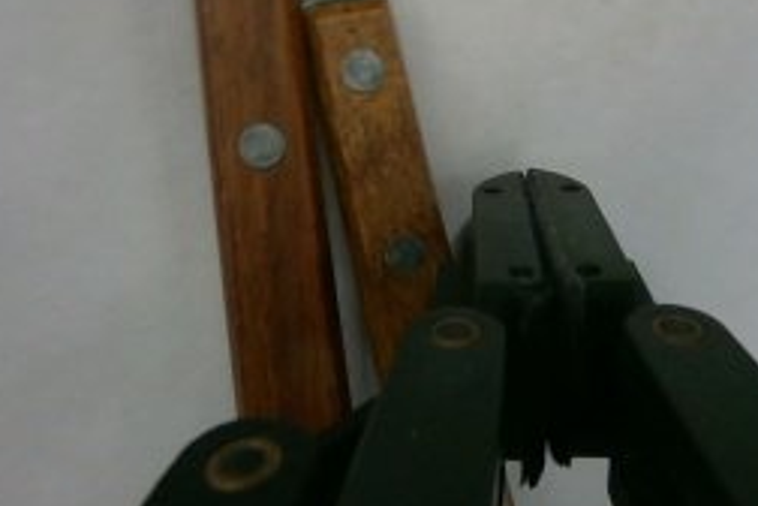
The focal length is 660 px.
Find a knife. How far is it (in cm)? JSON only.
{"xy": [272, 209], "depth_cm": 9.0}
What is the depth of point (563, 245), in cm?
7.9
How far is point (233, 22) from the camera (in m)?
0.089
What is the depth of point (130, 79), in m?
0.098
